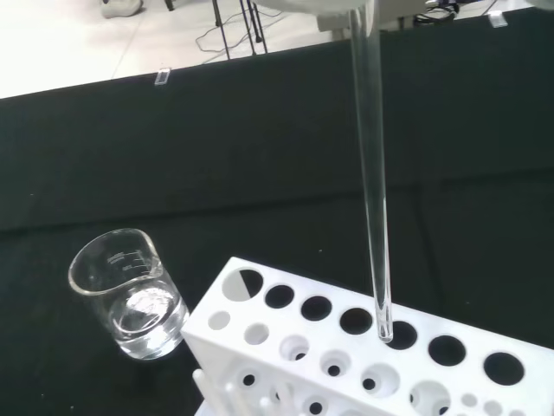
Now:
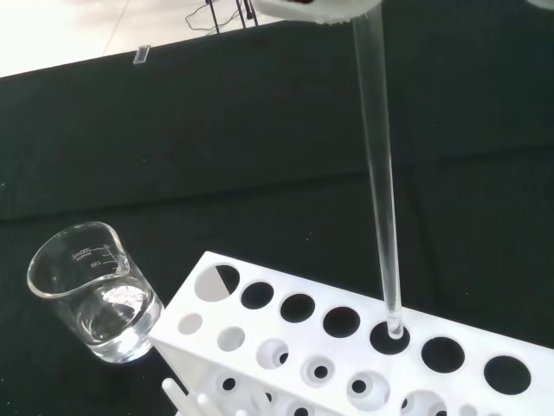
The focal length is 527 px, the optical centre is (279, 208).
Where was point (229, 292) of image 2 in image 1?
[252, 294]
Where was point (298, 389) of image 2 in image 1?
[318, 378]
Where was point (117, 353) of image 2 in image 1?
[145, 349]
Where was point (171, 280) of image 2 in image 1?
[194, 285]
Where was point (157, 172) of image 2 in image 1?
[179, 185]
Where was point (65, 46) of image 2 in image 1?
[77, 64]
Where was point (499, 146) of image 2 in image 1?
[499, 169]
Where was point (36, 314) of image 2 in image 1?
[67, 314]
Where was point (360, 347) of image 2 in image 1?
[373, 342]
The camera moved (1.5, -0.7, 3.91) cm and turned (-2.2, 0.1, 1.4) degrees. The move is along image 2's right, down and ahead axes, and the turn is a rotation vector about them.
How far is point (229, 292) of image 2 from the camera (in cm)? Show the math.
Match in image 1: (252, 294)
Lens distortion: small
Corrected for the turn = (252, 294) rotated by (2.2, -0.1, -1.4) degrees = (253, 274)
Shift in x = 253 − 229 = 24 px
Pixels from centre = 253 − 279 = -26 px
Depth = (focal length × move right − pixels from centre × move ahead) / shift = (527 × 1.5 − (-26) × 3.91) / 24 = (790.5 − (-101.66)) / 24 = 892.16 / 24 = 37.2 cm
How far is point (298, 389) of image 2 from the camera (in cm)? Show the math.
Match in image 1: (318, 378)
Lens distortion: small
Corrected for the turn = (318, 378) rotated by (2.2, -0.1, -1.4) degrees = (320, 355)
Shift in y = 355 − 389 = -34 px
Pixels from centre = 355 − 208 = 147 px
Depth = (focal length × move down − pixels from centre × move ahead) / shift = (527 × (-0.7) − 147 × 3.91) / (-34) = (-368.9 − 574.77) / (-34) = -943.67 / (-34) = 27.8 cm
